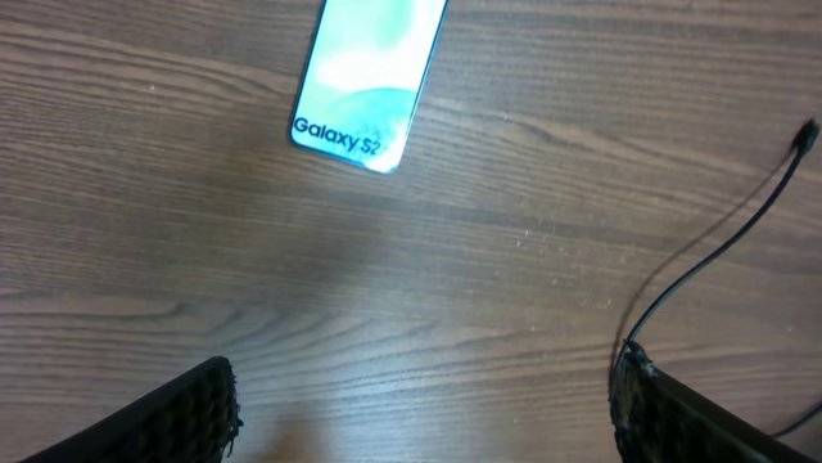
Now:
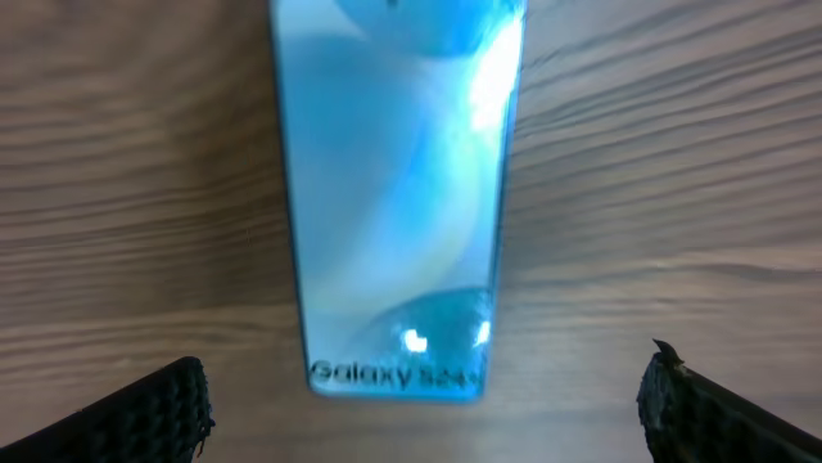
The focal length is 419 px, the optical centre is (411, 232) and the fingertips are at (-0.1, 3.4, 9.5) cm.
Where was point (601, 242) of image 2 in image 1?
[477, 93]
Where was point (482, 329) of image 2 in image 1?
[406, 121]
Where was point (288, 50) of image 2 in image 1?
out of view
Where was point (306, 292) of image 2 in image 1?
[310, 70]
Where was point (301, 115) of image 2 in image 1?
out of view
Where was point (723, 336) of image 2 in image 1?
[529, 172]
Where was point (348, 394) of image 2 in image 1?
[313, 147]
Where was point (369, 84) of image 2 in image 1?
out of view
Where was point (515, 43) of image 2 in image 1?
out of view
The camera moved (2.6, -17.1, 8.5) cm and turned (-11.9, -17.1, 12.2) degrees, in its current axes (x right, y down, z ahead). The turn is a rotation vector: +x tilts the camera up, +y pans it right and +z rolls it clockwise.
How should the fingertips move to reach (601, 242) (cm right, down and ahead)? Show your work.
Same point in image 1: (477, 93)
Lens distortion: small
Without the rotation = (477, 93) rotated by (11.9, 17.1, -12.2) degrees = (581, -60)
Shift in y = -60 - 242 = -302 px
Pixels from centre = -60 - 232 = -292 px
Depth = (focal length * move down - pixels from centre * move ahead) / shift = (419 * (-17.1) - (-292) * 8.5) / (-302) = (-7164.9 - (-2482)) / (-302) = -4682.9 / (-302) = 15.5 cm
Right of the camera = (x - centre x) * depth / focal length = (601 - 411) * 15.5 / 419 = 7.0 cm
Down from the camera = (y - centre y) * depth / focal length = (242 - 232) * 15.5 / 419 = 0.4 cm
From the fingertips = (right, down, depth) - fingertips = (7.0, 0.4, 15.5) - (-0.1, 3.4, 9.5) = (7.1, -3.0, 6.0) cm
Between the fingers? no
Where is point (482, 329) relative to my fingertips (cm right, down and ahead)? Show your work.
Same point in image 1: (406, 121)
Lens distortion: small
Without the rotation = (406, 121) rotated by (11.9, 17.1, -12.2) degrees = (502, 5)
Shift in y = 5 - 329 = -324 px
Pixels from centre = 5 - 232 = -227 px
Depth = (focal length * move down - pixels from centre * move ahead) / shift = (419 * (-17.1) - (-227) * 8.5) / (-324) = (-7164.9 - (-1929.5)) / (-324) = -5235.4 / (-324) = 16.2 cm
Right of the camera = (x - centre x) * depth / focal length = (482 - 411) * 16.2 / 419 = 2.7 cm
Down from the camera = (y - centre y) * depth / focal length = (329 - 232) * 16.2 / 419 = 3.8 cm
From the fingertips = (right, down, depth) - fingertips = (2.7, 3.8, 16.2) - (-0.1, 3.4, 9.5) = (2.8, 0.4, 6.7) cm
Between the fingers? no
